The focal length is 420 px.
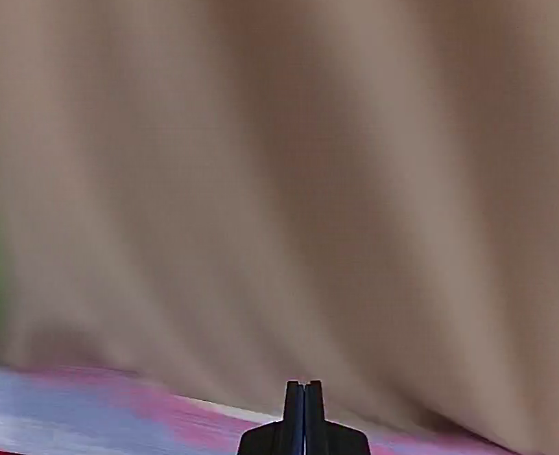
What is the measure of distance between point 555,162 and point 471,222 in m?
0.071

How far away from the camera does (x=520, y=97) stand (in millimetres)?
214

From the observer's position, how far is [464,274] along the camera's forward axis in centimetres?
27.9

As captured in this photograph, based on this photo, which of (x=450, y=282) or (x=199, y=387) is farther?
(x=199, y=387)

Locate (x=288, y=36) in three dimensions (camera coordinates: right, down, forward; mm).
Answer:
(4, -122, 248)

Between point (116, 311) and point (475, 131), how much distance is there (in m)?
0.320

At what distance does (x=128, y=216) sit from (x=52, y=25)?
176mm

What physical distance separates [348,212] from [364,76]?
0.319 feet

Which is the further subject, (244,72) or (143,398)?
(143,398)

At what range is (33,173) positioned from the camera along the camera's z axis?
314mm

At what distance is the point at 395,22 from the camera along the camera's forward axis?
219 mm

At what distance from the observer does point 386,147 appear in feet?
0.841

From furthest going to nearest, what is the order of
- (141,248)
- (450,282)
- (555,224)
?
(141,248)
(450,282)
(555,224)

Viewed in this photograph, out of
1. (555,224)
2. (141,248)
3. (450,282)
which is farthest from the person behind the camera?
(141,248)

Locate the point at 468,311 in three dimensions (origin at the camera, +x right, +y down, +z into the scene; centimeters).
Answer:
(14.4, 6.1, 29.2)

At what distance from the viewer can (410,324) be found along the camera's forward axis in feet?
1.043

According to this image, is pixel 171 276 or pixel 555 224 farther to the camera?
pixel 171 276

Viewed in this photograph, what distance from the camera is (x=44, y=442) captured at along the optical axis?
246 mm

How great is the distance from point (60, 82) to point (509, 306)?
39.1cm

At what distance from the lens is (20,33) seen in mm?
274

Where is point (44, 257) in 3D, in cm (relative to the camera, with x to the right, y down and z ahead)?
(-21.0, 2.0, 33.5)

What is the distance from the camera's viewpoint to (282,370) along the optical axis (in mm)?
365

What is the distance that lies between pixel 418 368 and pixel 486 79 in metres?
0.245
